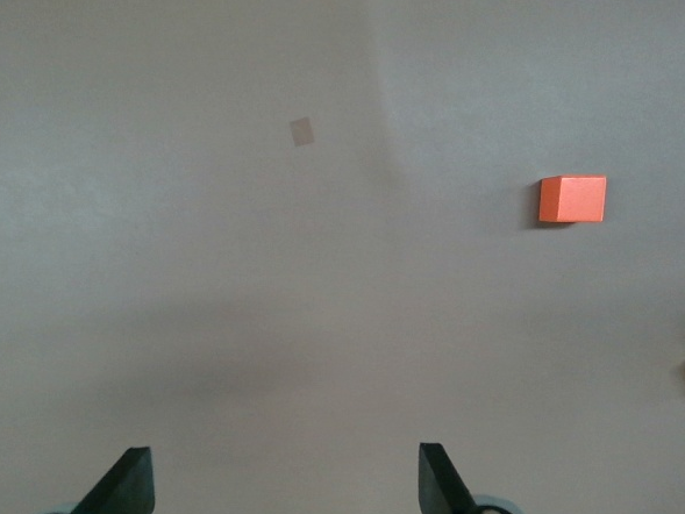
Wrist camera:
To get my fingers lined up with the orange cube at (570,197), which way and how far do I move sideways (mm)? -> 281 right
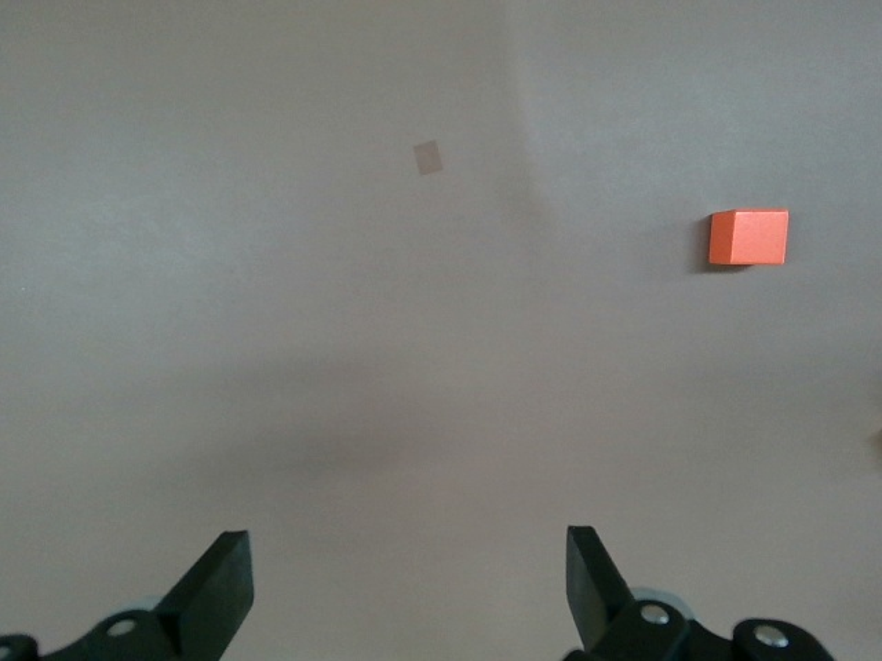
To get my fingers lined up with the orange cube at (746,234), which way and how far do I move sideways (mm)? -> 281 right
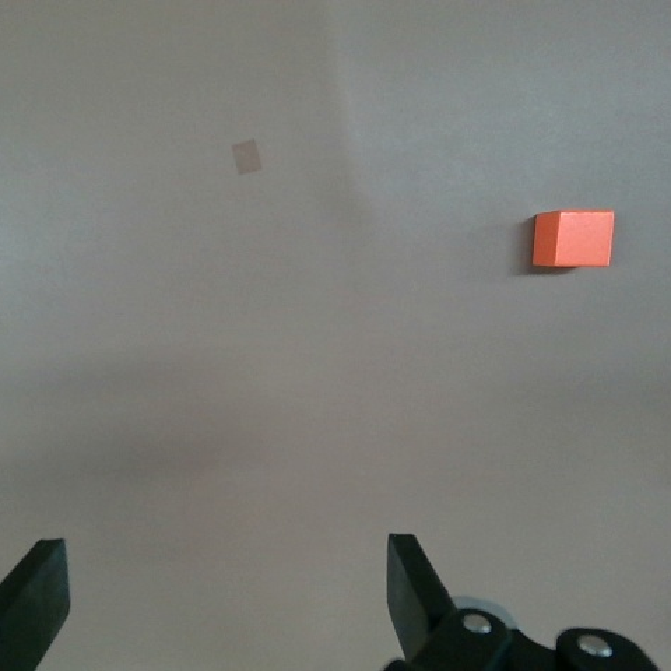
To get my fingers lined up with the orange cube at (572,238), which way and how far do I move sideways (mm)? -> 283 right
